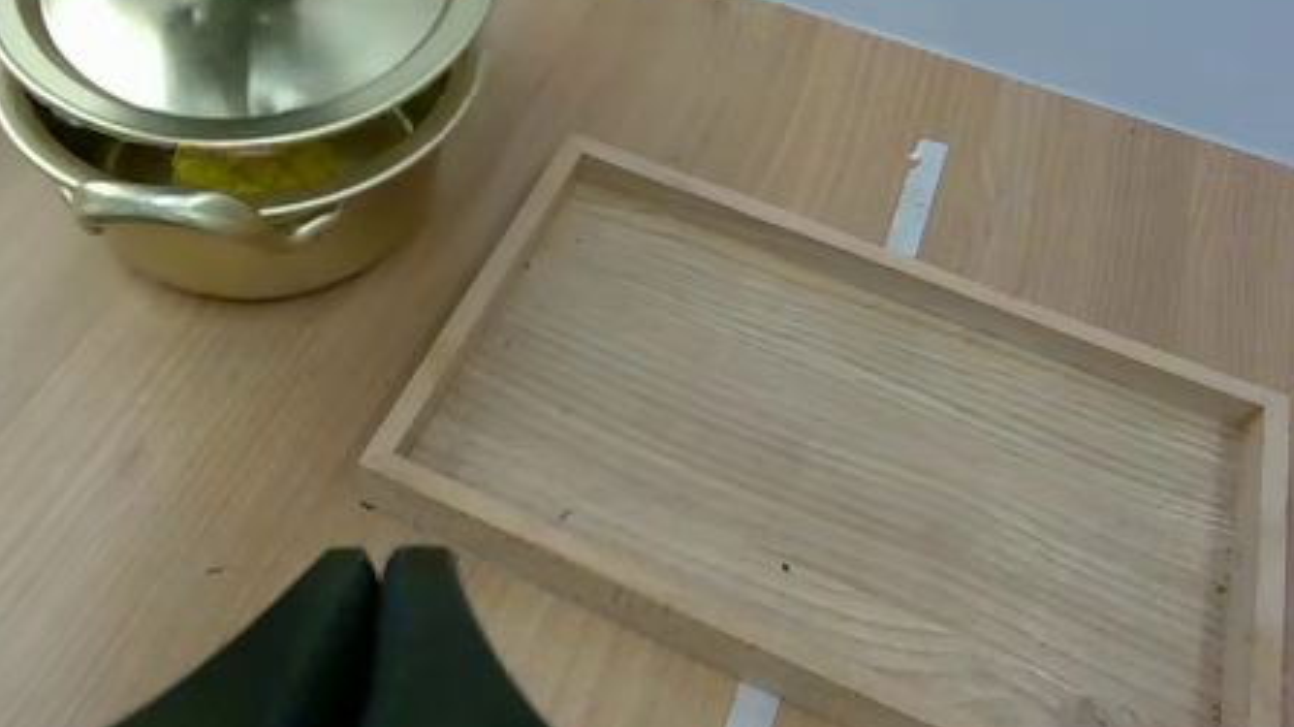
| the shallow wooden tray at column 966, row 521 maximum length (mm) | 257 |
